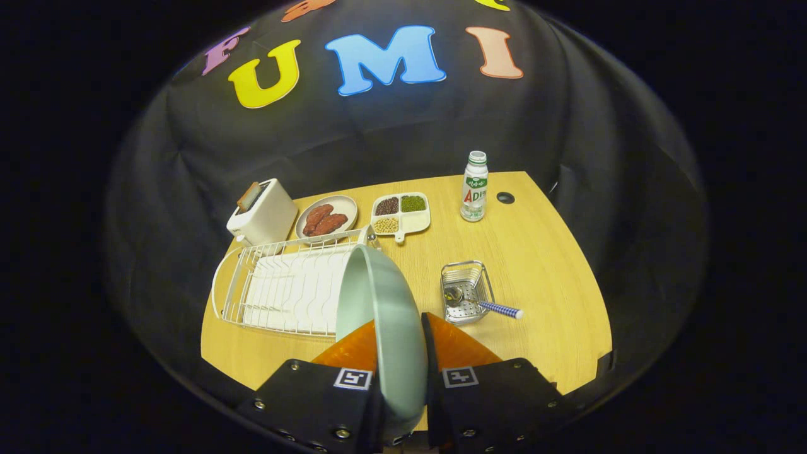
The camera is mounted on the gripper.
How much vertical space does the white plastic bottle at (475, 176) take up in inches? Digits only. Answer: 7.9
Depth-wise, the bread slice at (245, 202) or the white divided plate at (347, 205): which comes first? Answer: bread slice
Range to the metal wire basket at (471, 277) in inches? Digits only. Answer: 14.1
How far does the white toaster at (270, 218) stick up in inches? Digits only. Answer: 7.3
